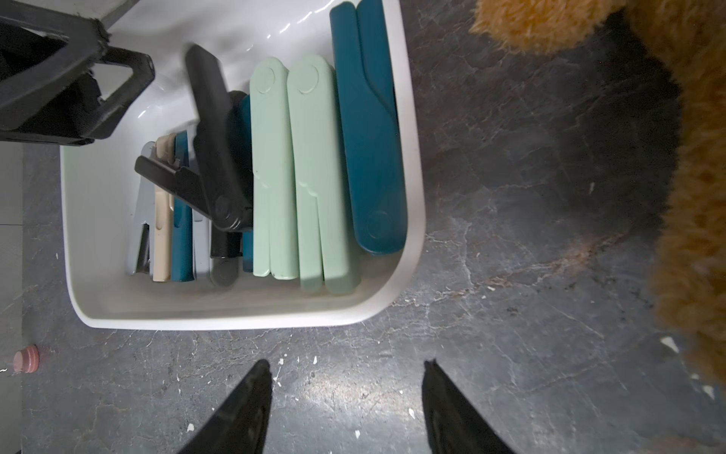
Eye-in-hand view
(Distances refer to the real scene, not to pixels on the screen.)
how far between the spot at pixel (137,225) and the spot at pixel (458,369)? Around 33 centimeters
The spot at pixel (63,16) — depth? Around 14 centimeters
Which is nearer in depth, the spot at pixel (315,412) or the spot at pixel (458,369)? The spot at pixel (458,369)
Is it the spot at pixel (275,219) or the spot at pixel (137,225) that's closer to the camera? The spot at pixel (275,219)
